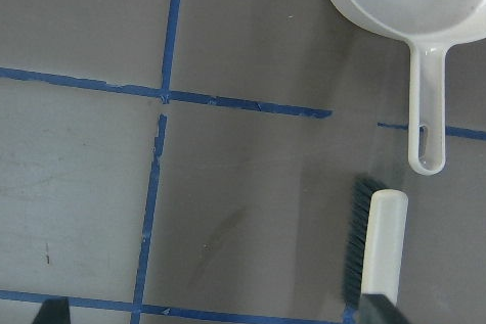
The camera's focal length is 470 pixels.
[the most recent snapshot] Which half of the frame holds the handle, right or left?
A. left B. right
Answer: B
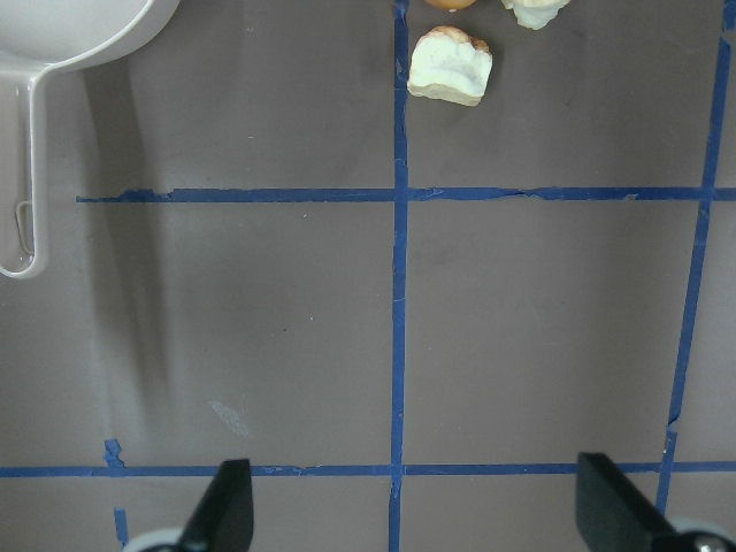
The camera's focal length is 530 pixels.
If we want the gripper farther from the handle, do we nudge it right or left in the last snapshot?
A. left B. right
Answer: B
